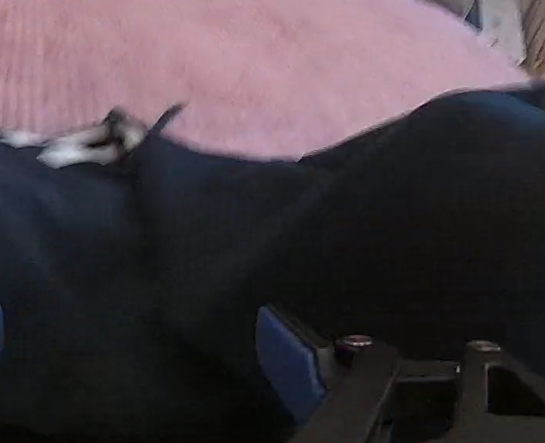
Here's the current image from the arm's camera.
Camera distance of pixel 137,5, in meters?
Roughly 0.698 meters
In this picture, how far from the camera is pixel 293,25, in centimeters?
Roughly 87.7 centimeters
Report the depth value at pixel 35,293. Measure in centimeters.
Roughly 25.1 centimeters
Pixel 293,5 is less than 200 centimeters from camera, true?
Yes
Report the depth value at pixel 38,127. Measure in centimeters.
Roughly 41.5 centimeters
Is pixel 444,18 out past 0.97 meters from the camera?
Yes
